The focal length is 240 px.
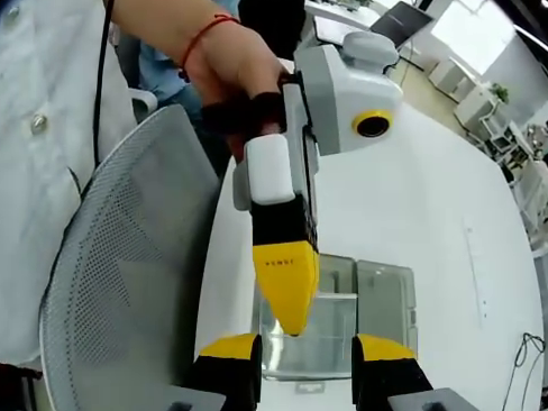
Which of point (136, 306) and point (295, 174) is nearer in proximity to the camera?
point (295, 174)

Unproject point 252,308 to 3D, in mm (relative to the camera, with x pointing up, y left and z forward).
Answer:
(-129, 31, 282)

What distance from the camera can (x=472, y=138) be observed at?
8.492ft

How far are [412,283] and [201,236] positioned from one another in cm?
33.4

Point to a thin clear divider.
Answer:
[312, 344]

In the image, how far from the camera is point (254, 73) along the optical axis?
0.129m

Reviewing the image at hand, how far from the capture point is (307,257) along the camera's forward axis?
4.01 inches

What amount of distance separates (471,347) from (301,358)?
0.381m

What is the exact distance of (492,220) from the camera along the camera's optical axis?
0.520 meters

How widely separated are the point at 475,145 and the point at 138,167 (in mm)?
4001

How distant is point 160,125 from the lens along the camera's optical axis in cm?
23.2

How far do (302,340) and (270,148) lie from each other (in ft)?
0.853

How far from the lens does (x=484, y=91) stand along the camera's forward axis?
2.192 m

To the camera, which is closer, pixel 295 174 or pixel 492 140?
pixel 295 174

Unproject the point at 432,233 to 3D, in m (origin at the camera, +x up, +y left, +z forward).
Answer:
(-0.052, -0.333, 0.418)

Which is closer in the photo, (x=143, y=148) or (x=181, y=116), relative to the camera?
(x=143, y=148)

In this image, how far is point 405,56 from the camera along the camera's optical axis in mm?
3547

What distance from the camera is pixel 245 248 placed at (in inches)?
12.68
